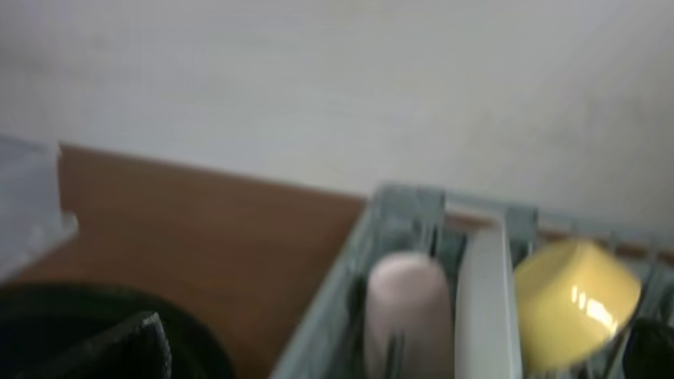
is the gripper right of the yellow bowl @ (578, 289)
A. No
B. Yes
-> A
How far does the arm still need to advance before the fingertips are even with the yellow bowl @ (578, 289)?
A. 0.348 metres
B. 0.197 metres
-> B
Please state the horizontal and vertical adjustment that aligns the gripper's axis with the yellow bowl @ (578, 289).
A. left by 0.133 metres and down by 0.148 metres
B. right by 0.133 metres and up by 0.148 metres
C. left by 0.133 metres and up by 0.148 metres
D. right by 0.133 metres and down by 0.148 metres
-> D
